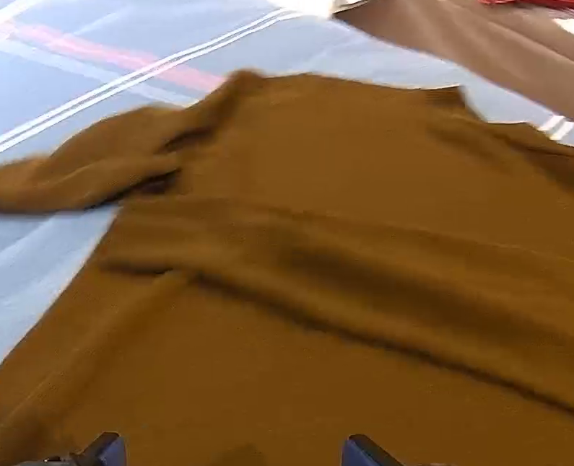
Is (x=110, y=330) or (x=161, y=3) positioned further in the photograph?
(x=161, y=3)

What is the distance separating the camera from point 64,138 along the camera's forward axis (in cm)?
35.5

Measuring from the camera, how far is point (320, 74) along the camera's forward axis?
420 millimetres

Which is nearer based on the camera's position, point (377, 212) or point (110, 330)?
point (110, 330)

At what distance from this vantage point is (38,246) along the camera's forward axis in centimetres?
26.9

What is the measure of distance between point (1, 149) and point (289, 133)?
0.203 m

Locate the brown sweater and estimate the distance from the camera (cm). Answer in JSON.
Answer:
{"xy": [379, 288], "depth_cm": 25.1}

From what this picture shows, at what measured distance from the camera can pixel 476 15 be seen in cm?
101.6

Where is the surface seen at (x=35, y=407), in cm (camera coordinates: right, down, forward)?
(-10.0, 6.7, 18.9)

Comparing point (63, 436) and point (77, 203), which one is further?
point (77, 203)

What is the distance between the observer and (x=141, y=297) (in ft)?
0.784

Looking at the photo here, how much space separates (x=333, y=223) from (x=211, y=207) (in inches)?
2.57

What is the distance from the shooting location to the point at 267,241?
273 mm

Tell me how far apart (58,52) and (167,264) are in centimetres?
34.4

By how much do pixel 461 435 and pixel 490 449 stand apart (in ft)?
0.045

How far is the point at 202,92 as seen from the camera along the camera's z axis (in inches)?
16.06

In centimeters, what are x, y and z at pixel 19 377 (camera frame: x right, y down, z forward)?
(-11.4, 5.9, 20.3)

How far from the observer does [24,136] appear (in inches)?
14.11
